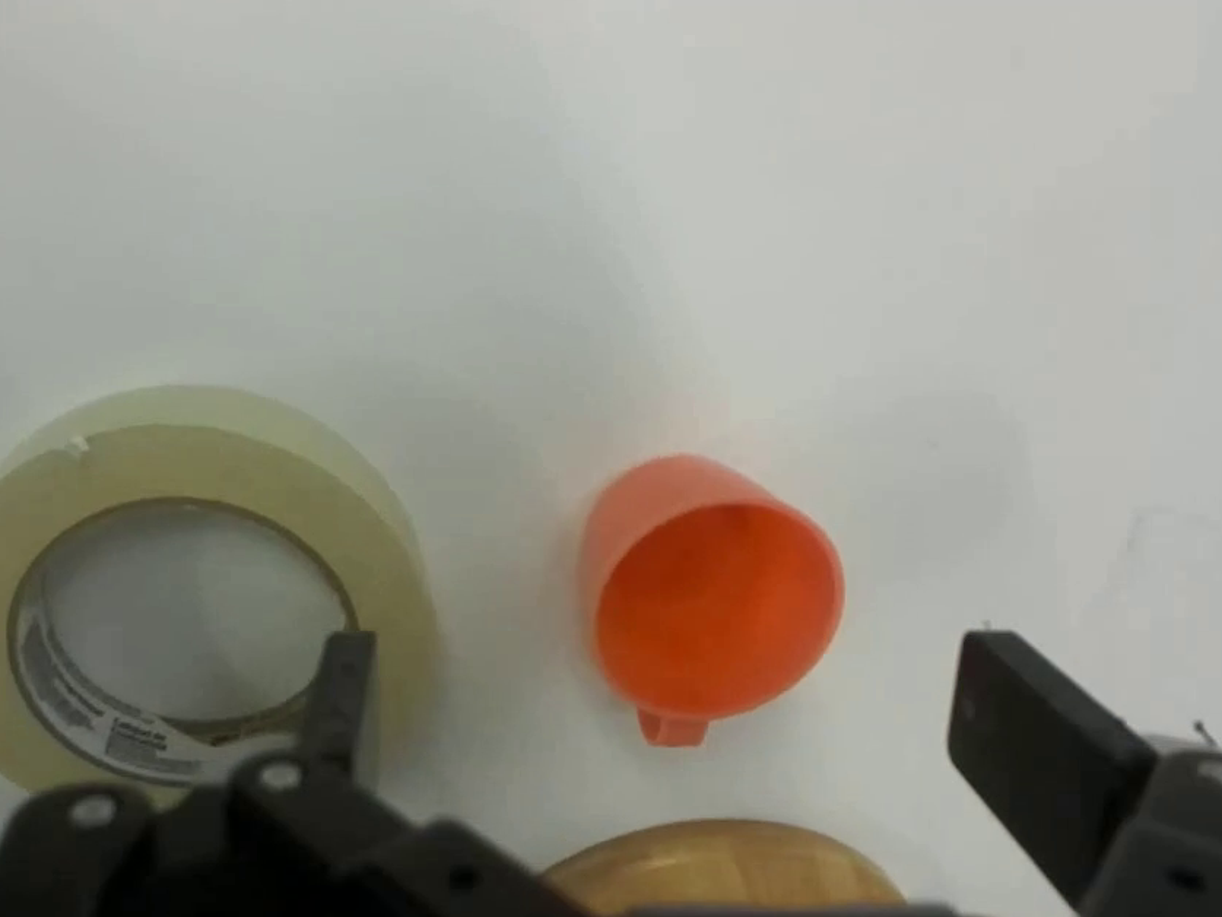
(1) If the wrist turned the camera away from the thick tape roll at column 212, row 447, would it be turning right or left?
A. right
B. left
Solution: A
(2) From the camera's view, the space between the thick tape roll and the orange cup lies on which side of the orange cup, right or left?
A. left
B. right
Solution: A
